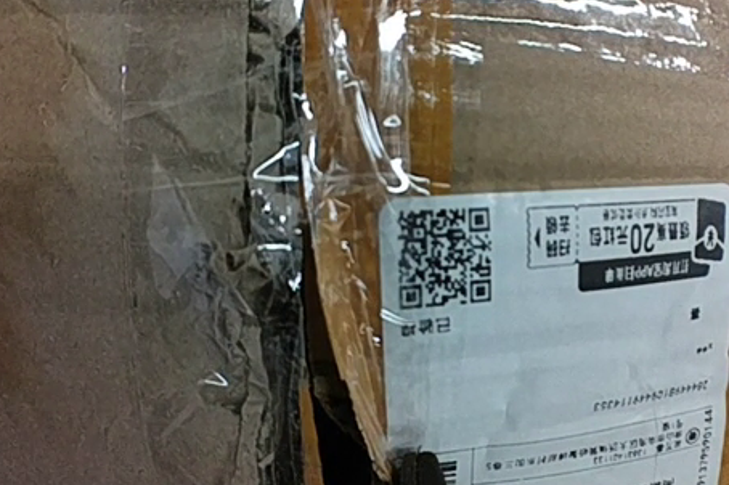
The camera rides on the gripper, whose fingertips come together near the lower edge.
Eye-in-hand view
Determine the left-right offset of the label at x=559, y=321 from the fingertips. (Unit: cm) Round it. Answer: 3 cm right
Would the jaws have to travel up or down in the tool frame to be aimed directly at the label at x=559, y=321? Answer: up
